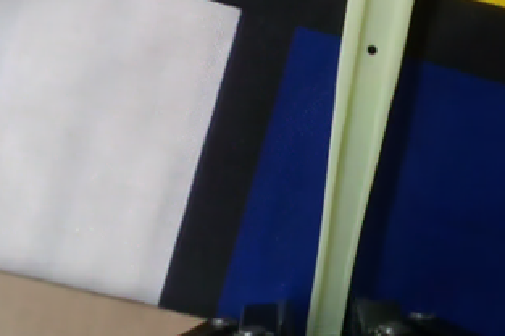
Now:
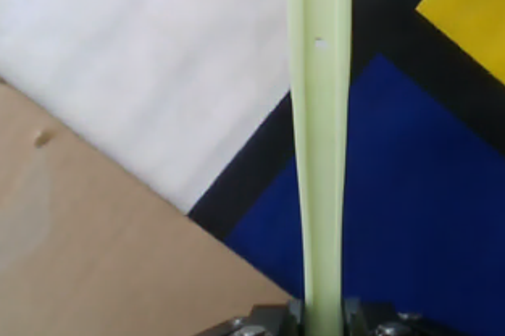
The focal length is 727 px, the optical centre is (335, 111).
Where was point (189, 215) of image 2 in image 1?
[160, 304]
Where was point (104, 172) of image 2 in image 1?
[32, 302]
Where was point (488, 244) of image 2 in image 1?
out of view
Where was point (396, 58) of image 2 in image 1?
[320, 20]
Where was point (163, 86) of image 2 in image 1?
[61, 171]
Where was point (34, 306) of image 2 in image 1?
out of view
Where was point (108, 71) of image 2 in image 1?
out of view
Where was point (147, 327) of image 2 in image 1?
out of view
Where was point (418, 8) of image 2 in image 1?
out of view
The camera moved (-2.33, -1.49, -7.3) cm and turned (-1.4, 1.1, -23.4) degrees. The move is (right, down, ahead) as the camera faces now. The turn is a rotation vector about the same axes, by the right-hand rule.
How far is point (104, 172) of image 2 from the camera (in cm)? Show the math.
In image 1: (32, 302)
Lens distortion: small
Corrected for the turn = (32, 302) rotated by (1.4, -1.1, 23.4) degrees = (-31, 146)
Shift in x = -31 - 104 = -135 px
Pixels from centre = -31 - 335 = -366 px
Depth = (focal length · move right - pixels from centre · move ahead) / shift = (727 · (-2.33) - (-366) · (-7.3)) / (-135) = (-1693.91 - 2671.8) / (-135) = -4365.71 / (-135) = 32.3 cm
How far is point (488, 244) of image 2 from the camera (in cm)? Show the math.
In image 1: out of view, so can't triangulate
Depth by eye ≈ 33.6 cm
